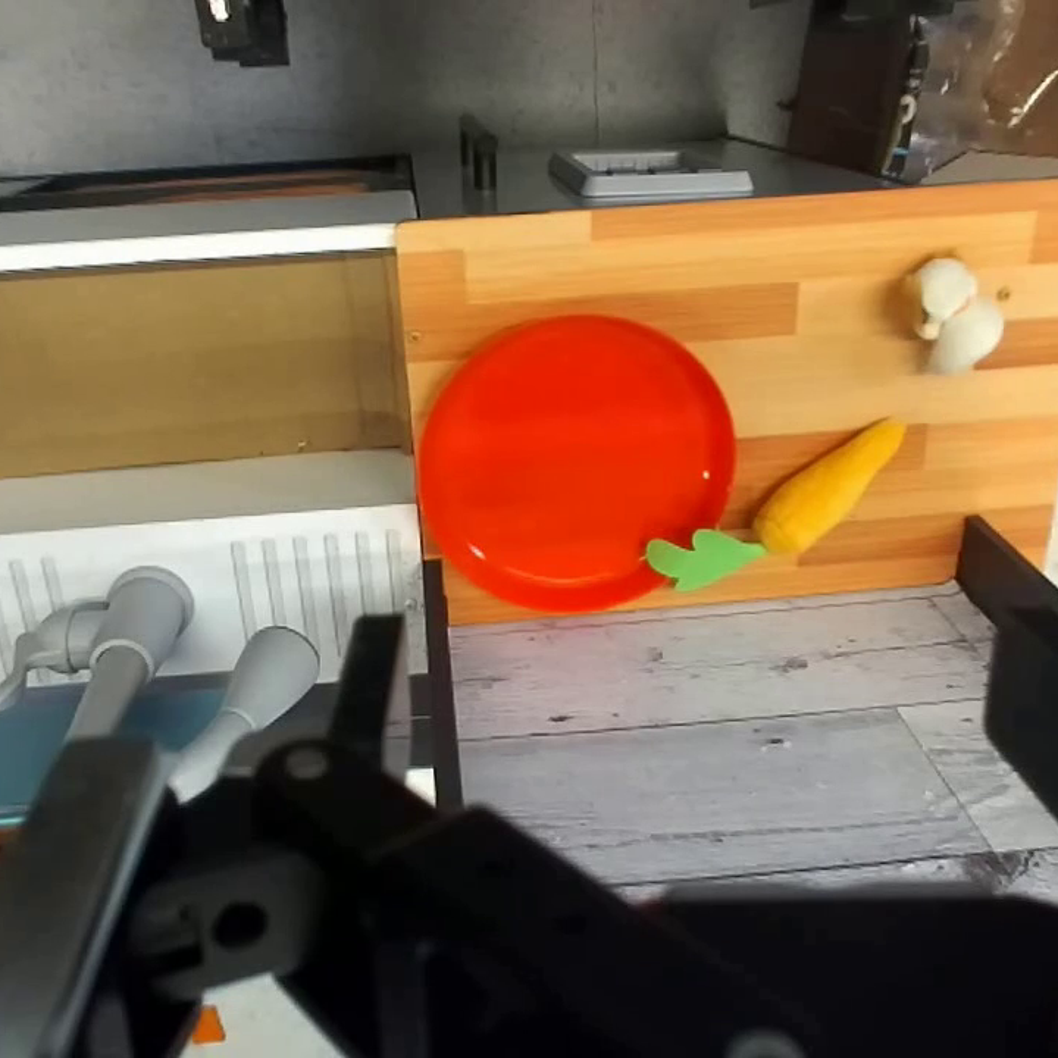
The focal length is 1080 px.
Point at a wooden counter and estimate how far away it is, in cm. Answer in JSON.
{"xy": [667, 249], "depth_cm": 59.2}
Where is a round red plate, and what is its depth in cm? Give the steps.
Location: (572, 465)
Endpoints: (416, 473), (736, 455)
Size in pixels = √((736 − 416)² + (473 − 455)²) = 321 px
True size ≈ 18.8 cm
Distance = focal length × true size / size in pixels = 1080 × 18.8 / 321 = 63.3 cm
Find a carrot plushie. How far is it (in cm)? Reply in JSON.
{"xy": [832, 487], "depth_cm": 64.1}
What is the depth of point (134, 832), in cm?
9.6
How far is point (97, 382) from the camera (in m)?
0.670
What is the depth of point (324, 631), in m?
0.684
